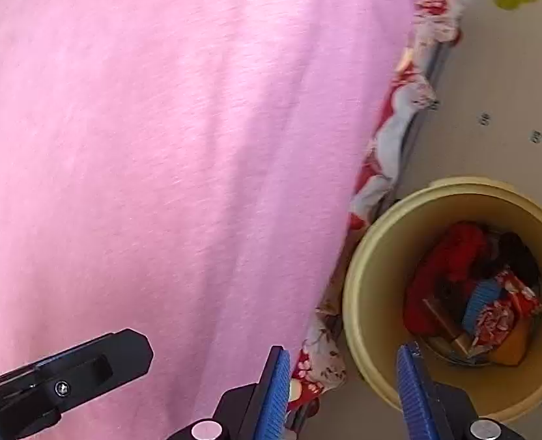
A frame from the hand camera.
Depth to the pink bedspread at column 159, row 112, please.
Roughly 31.0 centimeters.
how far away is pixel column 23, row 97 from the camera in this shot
Close to 51.6 centimeters.
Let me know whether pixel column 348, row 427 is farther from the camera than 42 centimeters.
yes
